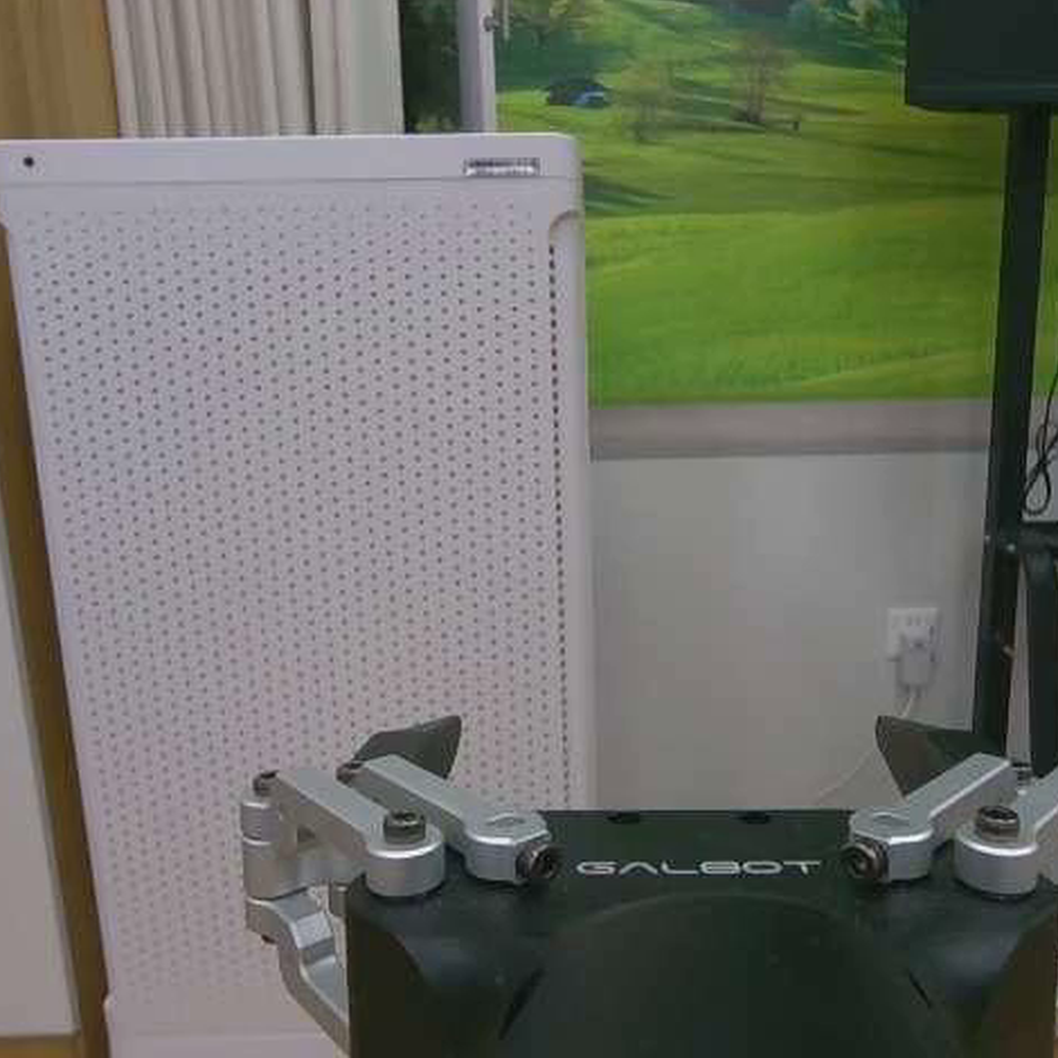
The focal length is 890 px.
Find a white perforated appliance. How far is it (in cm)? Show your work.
Pixel: (296, 541)
Edges: (57, 601), (591, 590)
Size in the image = sqrt((591 - 57)^2 + (601 - 590)^2) = 534 px
Real size: about 55.1 cm
Depth = focal length * real size / size in the image = 890 * 55.1 / 534 = 91.8 cm
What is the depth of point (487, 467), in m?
0.878
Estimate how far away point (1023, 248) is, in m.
1.202
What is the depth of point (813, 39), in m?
1.271
